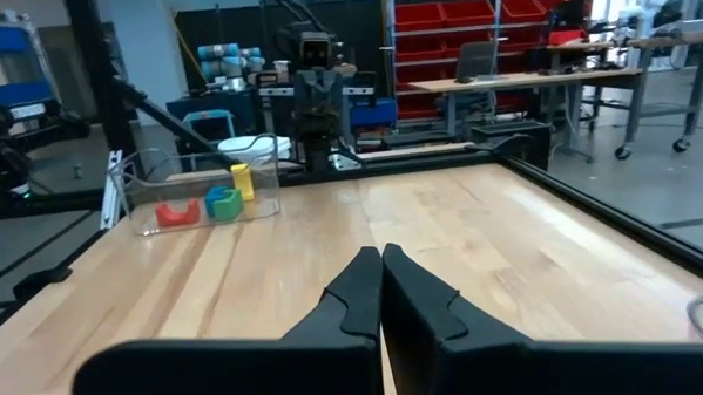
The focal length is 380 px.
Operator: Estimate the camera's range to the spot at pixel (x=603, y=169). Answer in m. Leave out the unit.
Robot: 3.00
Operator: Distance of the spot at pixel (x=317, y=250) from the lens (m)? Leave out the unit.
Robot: 0.50
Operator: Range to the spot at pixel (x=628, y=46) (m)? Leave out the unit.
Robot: 2.90
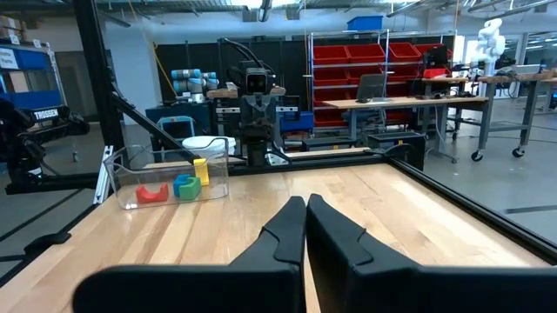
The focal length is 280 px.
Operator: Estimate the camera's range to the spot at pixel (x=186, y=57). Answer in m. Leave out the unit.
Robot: 4.30
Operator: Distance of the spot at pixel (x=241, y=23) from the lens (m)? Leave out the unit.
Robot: 4.47
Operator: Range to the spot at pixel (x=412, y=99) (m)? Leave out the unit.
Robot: 3.28
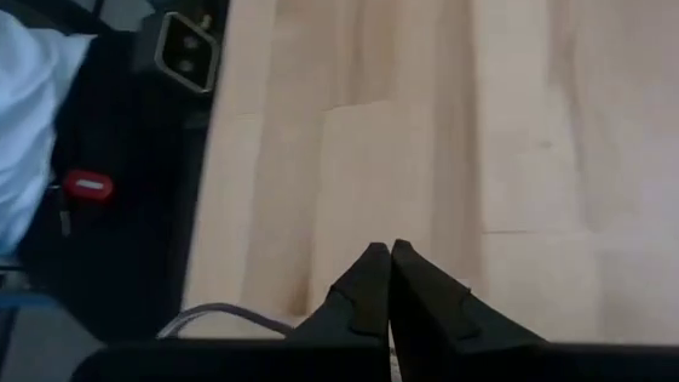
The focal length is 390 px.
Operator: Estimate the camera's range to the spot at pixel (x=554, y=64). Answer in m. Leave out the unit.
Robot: 0.19
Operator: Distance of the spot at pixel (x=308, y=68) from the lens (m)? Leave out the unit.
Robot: 0.25
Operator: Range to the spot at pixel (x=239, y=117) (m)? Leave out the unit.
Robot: 0.26
